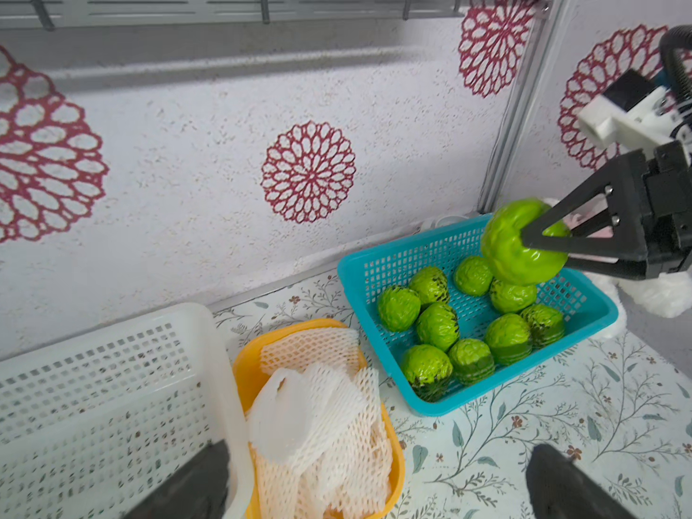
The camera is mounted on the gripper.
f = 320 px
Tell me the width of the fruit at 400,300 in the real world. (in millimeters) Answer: 68
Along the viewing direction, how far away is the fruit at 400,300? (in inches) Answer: 19.5
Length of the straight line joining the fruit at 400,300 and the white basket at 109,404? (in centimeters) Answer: 41.0
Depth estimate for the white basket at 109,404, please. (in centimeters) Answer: 41.5
